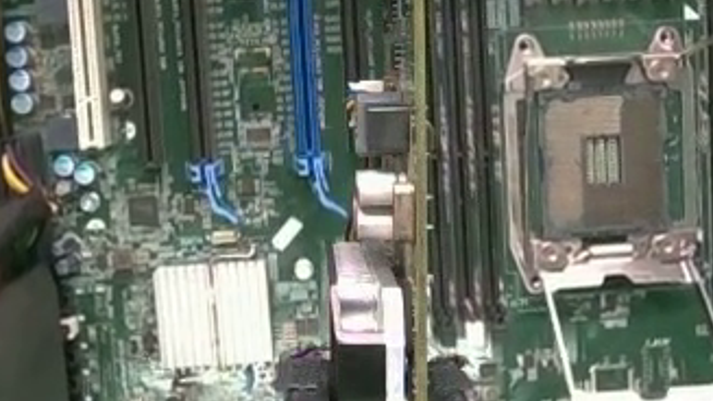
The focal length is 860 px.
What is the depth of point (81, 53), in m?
0.32
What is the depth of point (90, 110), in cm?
32.1
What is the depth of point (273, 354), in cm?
34.1
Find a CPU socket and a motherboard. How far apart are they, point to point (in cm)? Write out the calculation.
CPU socket: pixel (598, 127), depth: about 33.6 cm
Motherboard: pixel (210, 62), depth: about 33.2 cm
Offset across the image: about 15.3 cm
Depth offset = 33.6 - 33.2 = 0.4 cm
Distance = sqrt(offset across the image^2 + depth offset^2) = sqrt(15.3^2 + 0.4^2) = 15.3 cm
